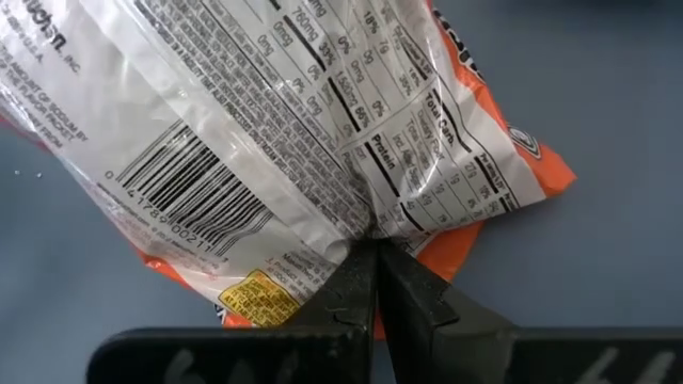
Input: Which is nearer to the camera, would you say: the surface at (x=555, y=84) or the surface at (x=292, y=206)?
Output: surface at (x=292, y=206)
Input: Which is nearer to the camera, would you say: the surface at (x=559, y=50) or the surface at (x=415, y=72)?
Output: surface at (x=415, y=72)
Input: Which is nearer to the camera, would you say: the surface at (x=645, y=212) or the surface at (x=202, y=116)?
Output: surface at (x=202, y=116)
Input: From where this photo was taken, how far away is the surface at (x=184, y=236)? In cm, please.
Output: 9.1
Input: What is the distance between the surface at (x=555, y=84) and the surface at (x=645, y=212), measured point to point? In cm, please.
Output: 4.9
